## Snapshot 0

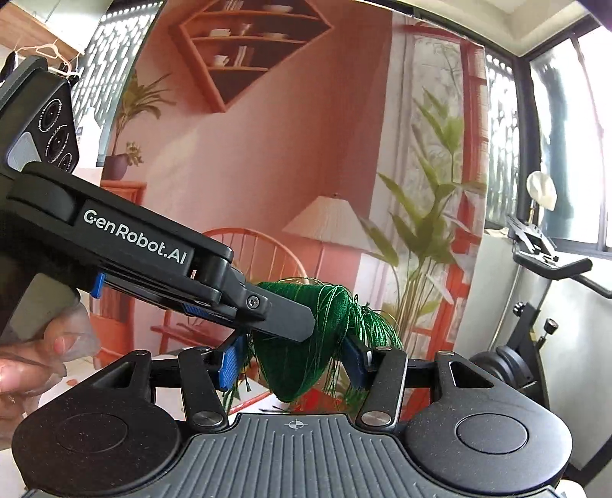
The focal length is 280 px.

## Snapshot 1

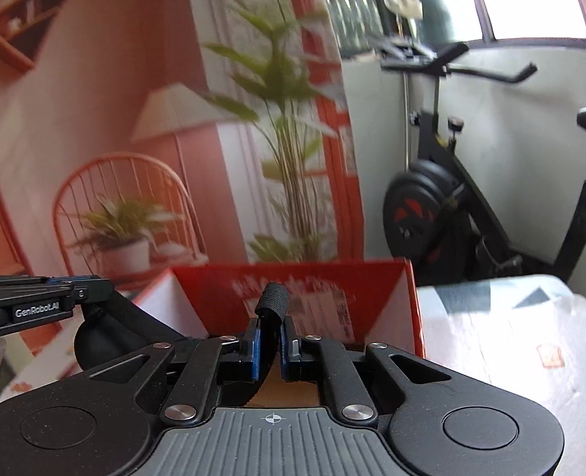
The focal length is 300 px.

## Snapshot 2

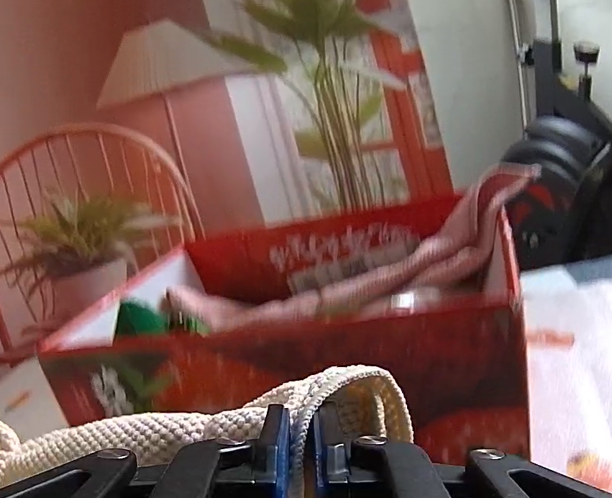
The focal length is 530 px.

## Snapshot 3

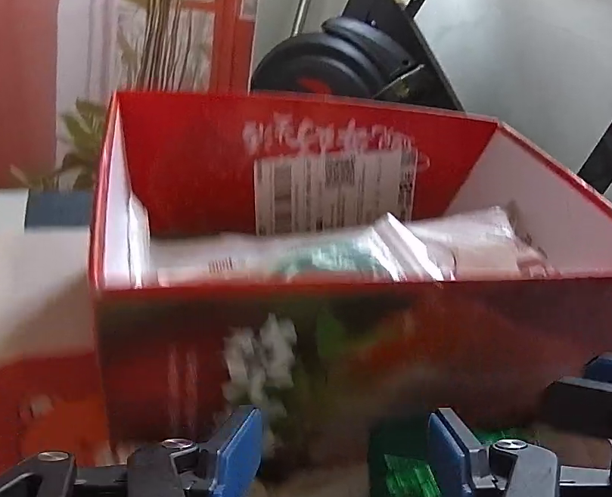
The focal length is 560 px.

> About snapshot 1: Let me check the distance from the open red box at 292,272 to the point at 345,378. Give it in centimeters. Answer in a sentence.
The Euclidean distance from the open red box at 292,272 to the point at 345,378 measures 27.3 centimeters.
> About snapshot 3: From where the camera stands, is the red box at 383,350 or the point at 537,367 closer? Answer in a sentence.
When the red box at 383,350 and the point at 537,367 are compared by distance to the camera, the closer is the red box at 383,350.
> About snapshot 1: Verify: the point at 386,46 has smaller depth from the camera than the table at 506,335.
no
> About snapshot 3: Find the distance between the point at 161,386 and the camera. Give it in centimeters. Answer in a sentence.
From the lens, the point at 161,386 is about 20.6 centimeters away.
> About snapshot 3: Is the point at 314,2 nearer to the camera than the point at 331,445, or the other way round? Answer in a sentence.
From the camera's viewpoint, the closer of the point at 331,445 and the point at 314,2 is the point at 331,445.
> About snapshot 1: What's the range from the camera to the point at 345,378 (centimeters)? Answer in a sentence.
The range from the camera to the point at 345,378 is 7.1 centimeters.
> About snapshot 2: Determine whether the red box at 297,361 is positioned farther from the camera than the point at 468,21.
no
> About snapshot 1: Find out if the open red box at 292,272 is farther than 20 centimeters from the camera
yes
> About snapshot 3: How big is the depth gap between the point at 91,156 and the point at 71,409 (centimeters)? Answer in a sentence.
The depth gap between the point at 71,409 and the farther point at 91,156 is 54.3 centimeters.
